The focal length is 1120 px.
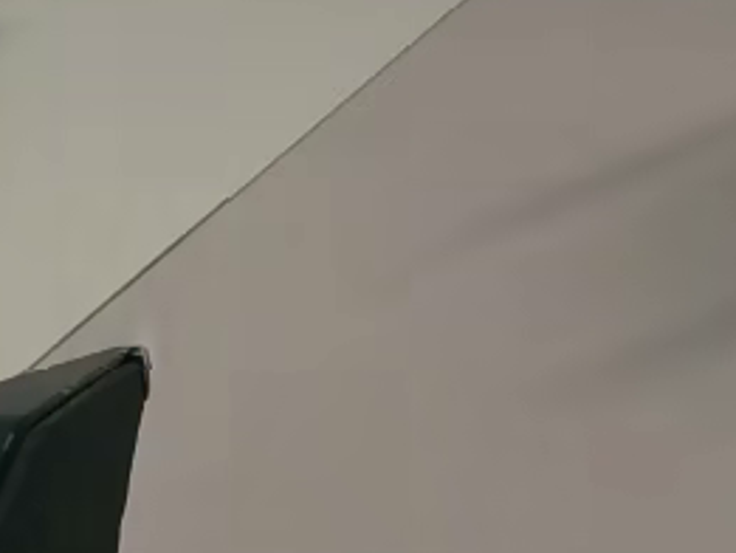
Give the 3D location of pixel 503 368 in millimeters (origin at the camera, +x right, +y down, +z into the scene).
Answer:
(38, 26, 319)

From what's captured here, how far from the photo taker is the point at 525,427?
0.977ft

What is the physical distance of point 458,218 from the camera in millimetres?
391

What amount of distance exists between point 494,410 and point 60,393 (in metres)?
0.230

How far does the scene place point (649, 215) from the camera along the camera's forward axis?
375 millimetres

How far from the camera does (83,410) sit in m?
0.086

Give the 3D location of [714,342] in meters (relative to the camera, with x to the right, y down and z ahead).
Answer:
(0.098, 0.019, 0.315)

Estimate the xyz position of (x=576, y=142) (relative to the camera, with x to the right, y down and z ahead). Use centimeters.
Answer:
(7.8, -5.1, 42.0)

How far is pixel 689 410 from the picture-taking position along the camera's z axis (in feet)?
0.964

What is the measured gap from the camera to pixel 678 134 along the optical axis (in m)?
0.415

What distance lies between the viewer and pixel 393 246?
0.382 metres

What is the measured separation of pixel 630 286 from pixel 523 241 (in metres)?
0.044

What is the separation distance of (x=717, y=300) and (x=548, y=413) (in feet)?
0.231

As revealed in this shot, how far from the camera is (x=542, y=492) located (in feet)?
0.916

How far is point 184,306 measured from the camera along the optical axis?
37.5 centimetres
